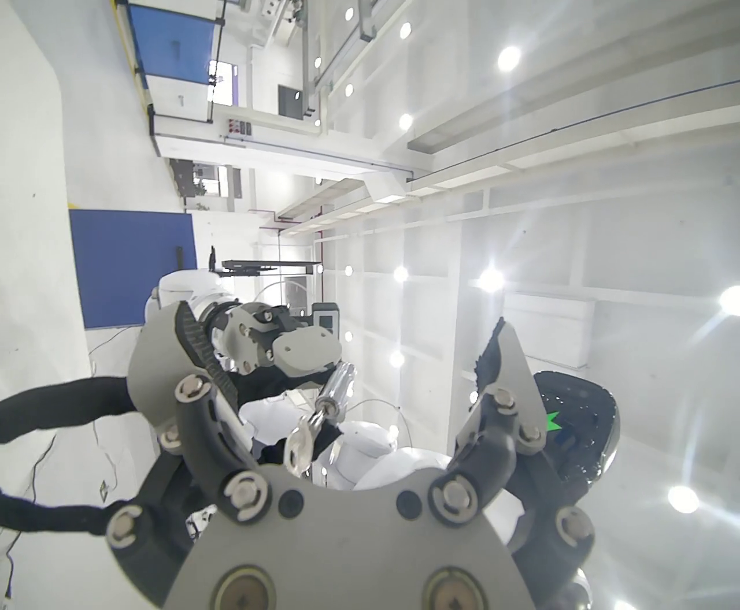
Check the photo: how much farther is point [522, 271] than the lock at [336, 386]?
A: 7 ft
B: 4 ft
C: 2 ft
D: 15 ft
D
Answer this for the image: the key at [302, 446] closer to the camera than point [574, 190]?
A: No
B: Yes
B
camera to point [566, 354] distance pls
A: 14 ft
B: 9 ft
A
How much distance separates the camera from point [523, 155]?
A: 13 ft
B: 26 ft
A
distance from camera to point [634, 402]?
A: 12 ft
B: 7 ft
A
